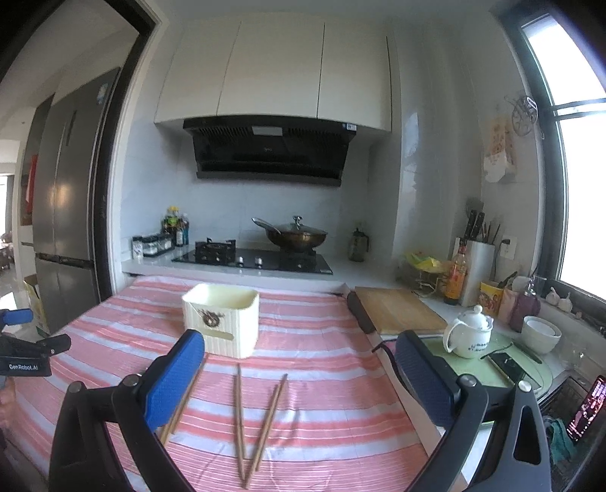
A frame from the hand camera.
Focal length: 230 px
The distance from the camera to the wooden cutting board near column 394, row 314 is fifty-eight centimetres.
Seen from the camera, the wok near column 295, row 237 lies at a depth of one hundred seven centimetres.
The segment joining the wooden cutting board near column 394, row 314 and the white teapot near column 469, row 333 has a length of twenty-four centimetres.
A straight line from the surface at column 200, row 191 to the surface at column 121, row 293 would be ninety-one centimetres long.
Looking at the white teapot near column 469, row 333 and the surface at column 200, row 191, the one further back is the surface at column 200, row 191.
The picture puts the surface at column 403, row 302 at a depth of sixty-eight centimetres.
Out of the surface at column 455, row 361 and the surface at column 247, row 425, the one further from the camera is the surface at column 455, row 361.
